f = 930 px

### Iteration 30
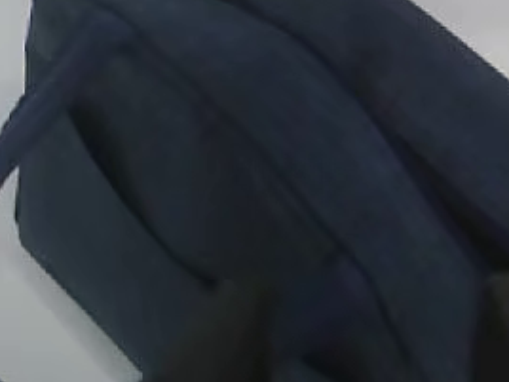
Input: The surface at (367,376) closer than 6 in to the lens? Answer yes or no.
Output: no
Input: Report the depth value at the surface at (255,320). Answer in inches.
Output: about 4.1 in

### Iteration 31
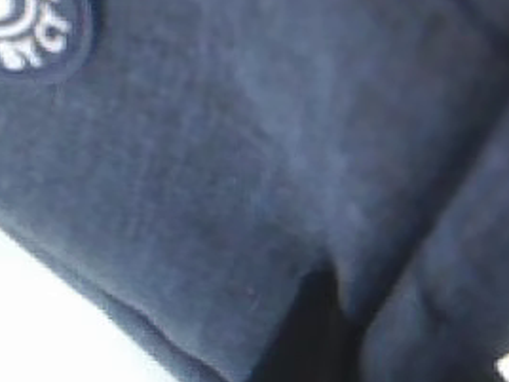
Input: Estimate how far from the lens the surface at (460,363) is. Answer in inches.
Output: about 3.7 in
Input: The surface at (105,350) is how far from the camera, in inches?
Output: about 6.4 in
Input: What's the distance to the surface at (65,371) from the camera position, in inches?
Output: about 6.3 in
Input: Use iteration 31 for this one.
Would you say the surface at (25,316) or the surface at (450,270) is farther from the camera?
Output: the surface at (25,316)

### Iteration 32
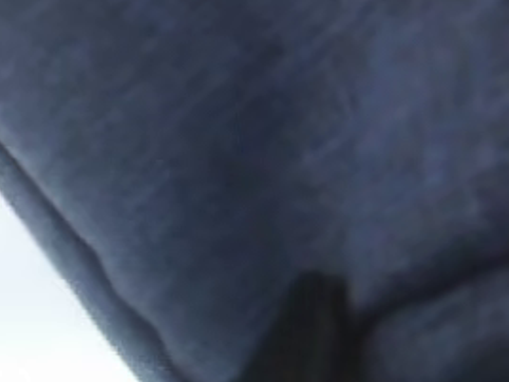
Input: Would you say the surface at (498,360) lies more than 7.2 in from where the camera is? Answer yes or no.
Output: no
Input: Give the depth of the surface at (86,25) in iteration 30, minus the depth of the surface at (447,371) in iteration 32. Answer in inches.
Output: 7.9 in
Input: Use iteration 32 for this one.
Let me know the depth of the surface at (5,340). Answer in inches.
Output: about 5.6 in
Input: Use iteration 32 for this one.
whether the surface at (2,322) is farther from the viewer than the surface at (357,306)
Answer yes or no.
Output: yes
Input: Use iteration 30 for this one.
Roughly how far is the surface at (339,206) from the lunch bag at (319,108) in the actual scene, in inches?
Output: about 1.3 in
